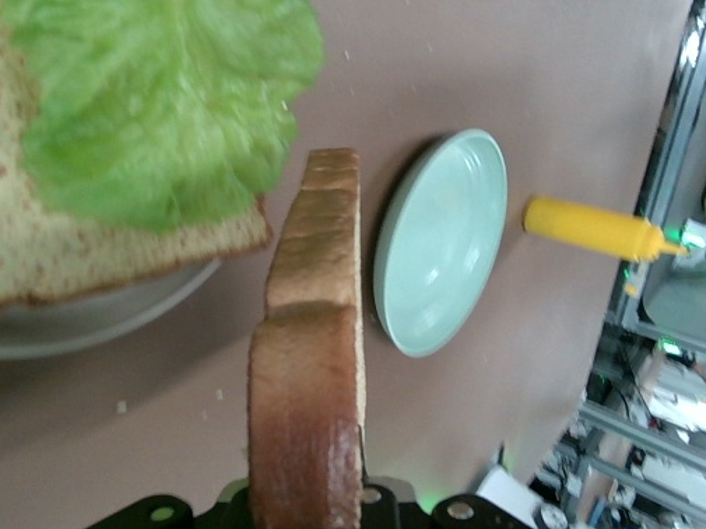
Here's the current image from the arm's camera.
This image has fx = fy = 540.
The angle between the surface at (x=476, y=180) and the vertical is 72°.
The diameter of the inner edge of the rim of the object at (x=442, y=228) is 19.1 centimetres.
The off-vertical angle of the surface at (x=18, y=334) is 65°.
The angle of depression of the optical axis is 33°.
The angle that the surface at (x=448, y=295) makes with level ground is 18°.
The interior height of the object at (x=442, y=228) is 1.9 centimetres.
